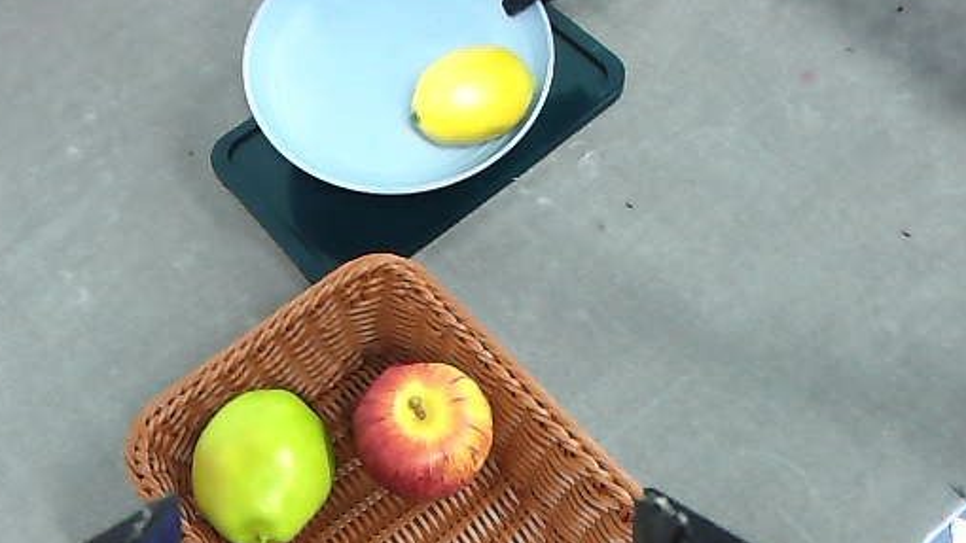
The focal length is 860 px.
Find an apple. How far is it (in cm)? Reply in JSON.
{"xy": [425, 428], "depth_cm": 43.7}
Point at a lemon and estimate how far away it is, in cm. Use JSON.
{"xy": [472, 93], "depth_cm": 55.4}
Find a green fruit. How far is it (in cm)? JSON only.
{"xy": [260, 466], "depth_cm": 43.4}
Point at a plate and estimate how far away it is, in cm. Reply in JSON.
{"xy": [341, 72], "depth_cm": 61.9}
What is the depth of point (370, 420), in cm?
44.2
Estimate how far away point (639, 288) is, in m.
0.546
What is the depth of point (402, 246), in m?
0.574
